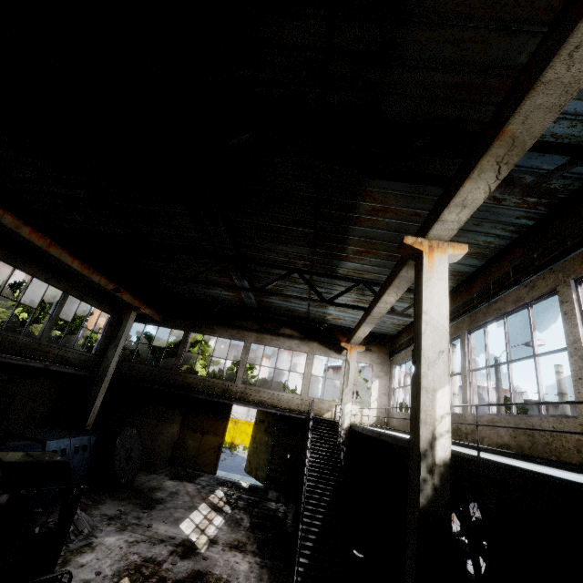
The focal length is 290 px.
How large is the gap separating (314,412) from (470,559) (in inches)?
383

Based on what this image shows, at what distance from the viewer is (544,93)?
316 centimetres

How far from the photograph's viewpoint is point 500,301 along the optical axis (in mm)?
8078

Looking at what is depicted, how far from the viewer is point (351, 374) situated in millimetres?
14555

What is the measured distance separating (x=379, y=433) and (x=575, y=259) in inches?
269

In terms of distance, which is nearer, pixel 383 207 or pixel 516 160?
pixel 516 160

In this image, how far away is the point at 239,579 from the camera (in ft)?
24.2

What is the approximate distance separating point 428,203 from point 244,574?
10.7 meters

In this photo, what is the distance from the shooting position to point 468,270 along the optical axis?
32.1 ft

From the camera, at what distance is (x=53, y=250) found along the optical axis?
10.9 metres

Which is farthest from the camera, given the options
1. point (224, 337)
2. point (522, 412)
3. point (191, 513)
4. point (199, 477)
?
point (522, 412)

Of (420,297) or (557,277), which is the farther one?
(557,277)

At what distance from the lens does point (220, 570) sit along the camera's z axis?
7.59 meters

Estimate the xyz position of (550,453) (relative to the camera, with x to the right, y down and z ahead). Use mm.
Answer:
(5102, 3183, 5738)

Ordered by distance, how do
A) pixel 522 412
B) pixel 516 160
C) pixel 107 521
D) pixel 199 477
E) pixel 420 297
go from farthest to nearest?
pixel 522 412
pixel 199 477
pixel 107 521
pixel 420 297
pixel 516 160

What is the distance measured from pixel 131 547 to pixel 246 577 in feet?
10.4

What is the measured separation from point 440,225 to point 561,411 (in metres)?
87.3

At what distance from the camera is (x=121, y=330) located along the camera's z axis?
622 inches

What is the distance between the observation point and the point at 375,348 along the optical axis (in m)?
18.4

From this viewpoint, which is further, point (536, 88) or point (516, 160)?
point (516, 160)

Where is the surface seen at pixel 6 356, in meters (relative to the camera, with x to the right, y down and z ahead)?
(-10.10, 2.31, 10.34)

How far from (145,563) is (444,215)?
10.5 meters

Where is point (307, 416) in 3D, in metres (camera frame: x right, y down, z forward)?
(0.81, 6.37, 14.82)
